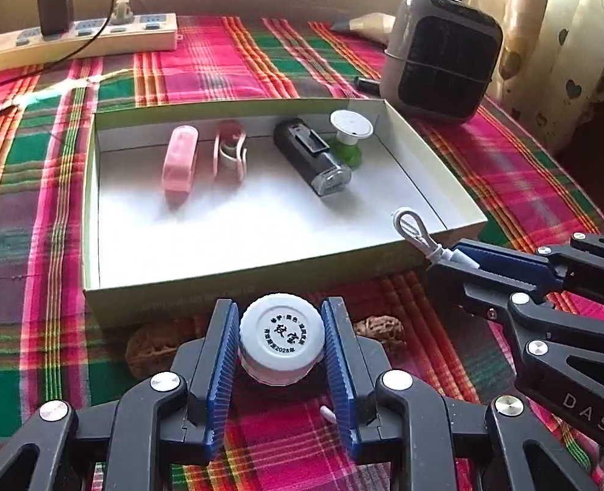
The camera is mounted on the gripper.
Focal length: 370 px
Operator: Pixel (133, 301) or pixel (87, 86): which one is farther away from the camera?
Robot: Pixel (87, 86) is more distant.
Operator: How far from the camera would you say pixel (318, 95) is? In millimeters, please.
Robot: The depth is 354 mm.
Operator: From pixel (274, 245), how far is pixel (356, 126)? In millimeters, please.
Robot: Around 115 mm.
